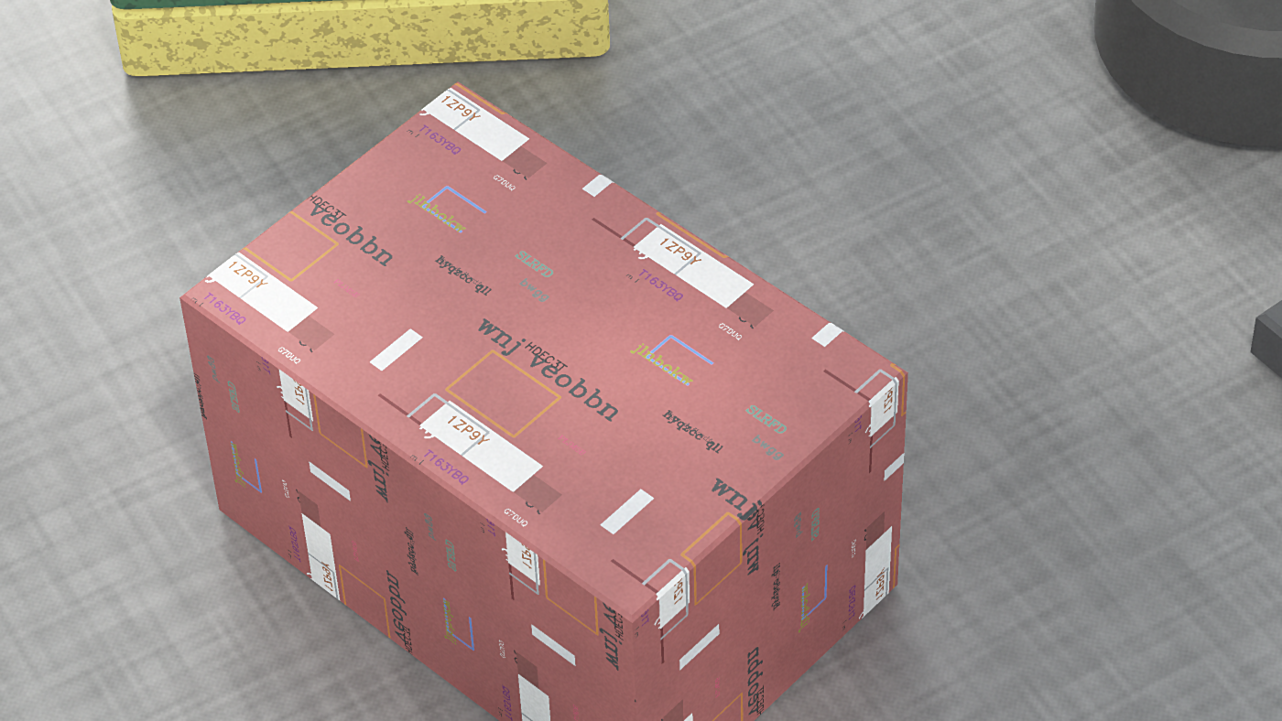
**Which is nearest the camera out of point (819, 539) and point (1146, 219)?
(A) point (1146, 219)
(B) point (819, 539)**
(B) point (819, 539)

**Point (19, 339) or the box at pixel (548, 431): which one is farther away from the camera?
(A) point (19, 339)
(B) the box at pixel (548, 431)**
(A) point (19, 339)

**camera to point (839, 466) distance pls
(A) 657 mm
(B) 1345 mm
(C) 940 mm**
(A) 657 mm

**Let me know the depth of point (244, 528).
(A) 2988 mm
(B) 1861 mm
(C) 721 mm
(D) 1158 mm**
(C) 721 mm

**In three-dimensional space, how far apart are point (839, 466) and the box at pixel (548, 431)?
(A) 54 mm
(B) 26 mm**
(A) 54 mm

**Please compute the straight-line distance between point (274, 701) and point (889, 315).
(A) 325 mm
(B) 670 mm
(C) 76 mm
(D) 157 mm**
(D) 157 mm

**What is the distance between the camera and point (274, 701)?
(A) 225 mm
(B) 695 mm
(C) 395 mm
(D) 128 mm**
(B) 695 mm

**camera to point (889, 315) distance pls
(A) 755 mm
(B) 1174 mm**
(A) 755 mm

